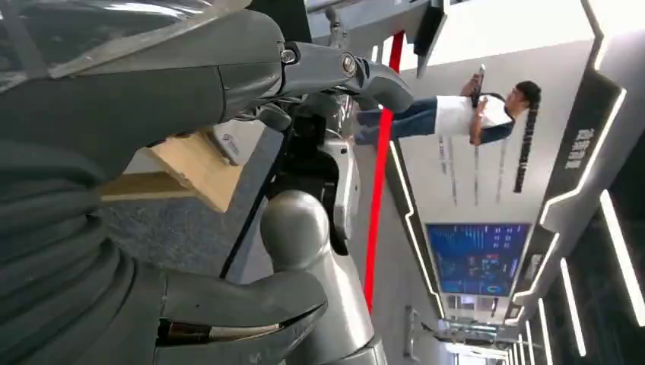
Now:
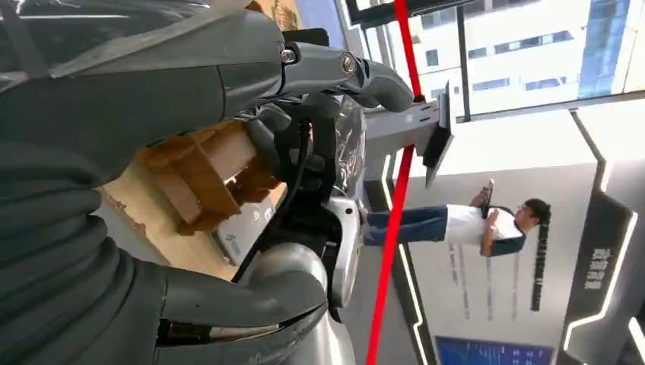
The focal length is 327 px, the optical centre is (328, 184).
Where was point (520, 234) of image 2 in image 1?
[509, 119]
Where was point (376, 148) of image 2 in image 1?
[362, 39]
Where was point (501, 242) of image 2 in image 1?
[490, 129]
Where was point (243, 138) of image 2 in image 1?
hidden
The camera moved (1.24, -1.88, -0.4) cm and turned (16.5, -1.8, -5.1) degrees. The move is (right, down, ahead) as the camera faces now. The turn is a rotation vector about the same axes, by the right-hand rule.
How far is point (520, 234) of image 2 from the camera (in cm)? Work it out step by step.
In image 1: (509, 119)
Lens distortion: small
Corrected for the turn = (509, 119) rotated by (-16.5, 1.8, 5.1) degrees = (522, 231)
Parallax in y = 231 - 234 = -3 px, too small to triangulate
Estimated depth ≈ 207.4 cm
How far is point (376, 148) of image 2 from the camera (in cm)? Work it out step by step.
In image 1: (362, 39)
Lens distortion: small
Corrected for the turn = (362, 39) rotated by (-16.5, 1.8, 5.1) degrees = (377, 145)
Parallax in y = 145 - 148 = -3 px, too small to triangulate
Estimated depth ≈ 132.7 cm
